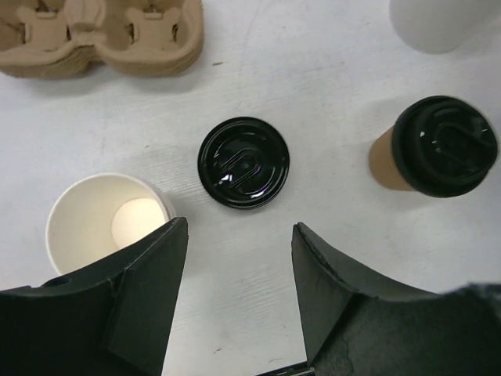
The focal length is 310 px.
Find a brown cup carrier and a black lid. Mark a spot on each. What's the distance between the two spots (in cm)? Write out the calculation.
Brown cup carrier: pixel (51, 38), depth ≈ 31.3 cm
Black lid: pixel (244, 153), depth ≈ 30.9 cm
Difference in the image plane ≈ 23.2 cm
Depth difference = 31.3 - 30.9 = 0.4 cm
Total distance = √(difference in the image plane² + depth difference²) = √(23.2² + 0.4²) = 23.2 cm
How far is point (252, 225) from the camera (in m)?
0.339
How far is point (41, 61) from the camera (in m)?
0.274
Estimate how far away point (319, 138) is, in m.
0.351
